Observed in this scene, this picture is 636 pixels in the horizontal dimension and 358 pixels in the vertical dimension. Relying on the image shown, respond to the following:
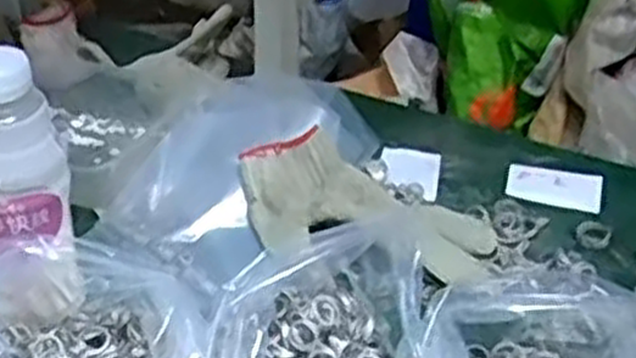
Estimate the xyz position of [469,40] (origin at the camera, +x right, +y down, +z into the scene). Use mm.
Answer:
(281, -257, 1720)

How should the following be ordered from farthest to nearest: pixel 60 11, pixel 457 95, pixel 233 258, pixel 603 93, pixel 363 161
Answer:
1. pixel 457 95
2. pixel 603 93
3. pixel 60 11
4. pixel 363 161
5. pixel 233 258

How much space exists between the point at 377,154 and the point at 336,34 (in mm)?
1585

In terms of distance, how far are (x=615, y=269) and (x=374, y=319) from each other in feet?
0.82

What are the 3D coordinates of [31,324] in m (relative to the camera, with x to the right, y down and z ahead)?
(-0.187, 0.095, 0.593)

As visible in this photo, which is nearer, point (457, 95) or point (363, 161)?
point (363, 161)

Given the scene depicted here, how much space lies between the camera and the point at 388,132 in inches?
33.53

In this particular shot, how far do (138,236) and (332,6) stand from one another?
169.0 cm

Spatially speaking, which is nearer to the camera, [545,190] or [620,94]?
[545,190]

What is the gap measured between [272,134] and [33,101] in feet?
0.76

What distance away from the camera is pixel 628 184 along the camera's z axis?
0.81 metres

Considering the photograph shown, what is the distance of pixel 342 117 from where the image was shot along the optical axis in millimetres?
758

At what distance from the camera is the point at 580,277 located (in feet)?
2.23

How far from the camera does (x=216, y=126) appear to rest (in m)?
0.74

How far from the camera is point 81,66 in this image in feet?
2.87

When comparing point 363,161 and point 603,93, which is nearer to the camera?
point 363,161

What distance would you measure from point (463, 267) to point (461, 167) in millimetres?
170

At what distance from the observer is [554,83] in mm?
1721

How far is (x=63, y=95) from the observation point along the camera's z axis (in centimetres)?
84.7

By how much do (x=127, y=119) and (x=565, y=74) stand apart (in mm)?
1075

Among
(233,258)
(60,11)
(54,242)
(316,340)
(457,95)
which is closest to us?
(316,340)

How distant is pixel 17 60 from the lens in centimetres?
54.7

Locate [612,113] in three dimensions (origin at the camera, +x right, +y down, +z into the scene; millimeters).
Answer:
(481, -107, 1530)
